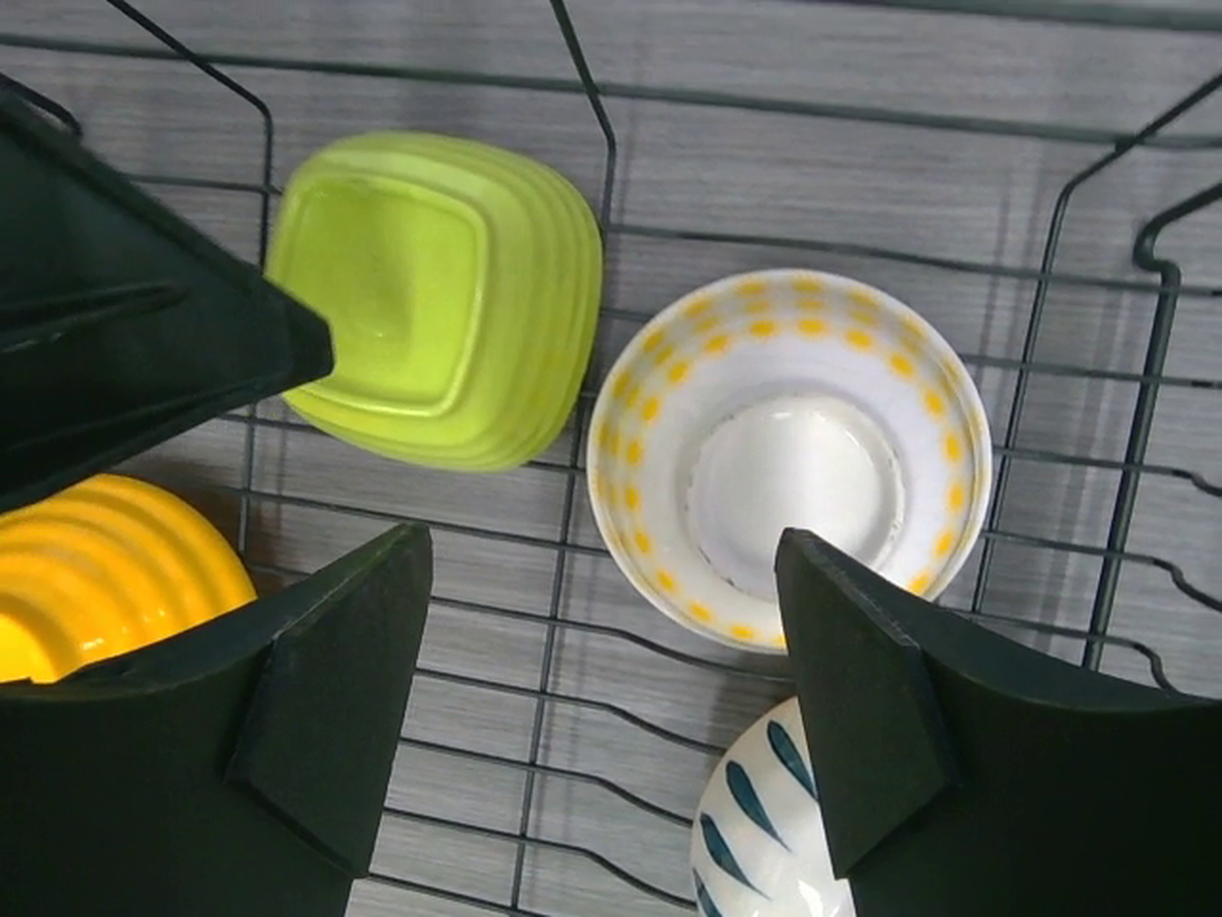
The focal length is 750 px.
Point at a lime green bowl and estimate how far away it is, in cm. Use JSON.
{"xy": [447, 256], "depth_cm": 19.3}
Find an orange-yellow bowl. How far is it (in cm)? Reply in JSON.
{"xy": [111, 564], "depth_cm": 23.8}
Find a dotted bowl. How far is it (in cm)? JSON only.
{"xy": [783, 400], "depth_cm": 17.9}
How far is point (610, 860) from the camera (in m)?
0.279
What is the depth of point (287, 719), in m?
0.085
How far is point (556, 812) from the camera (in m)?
0.280
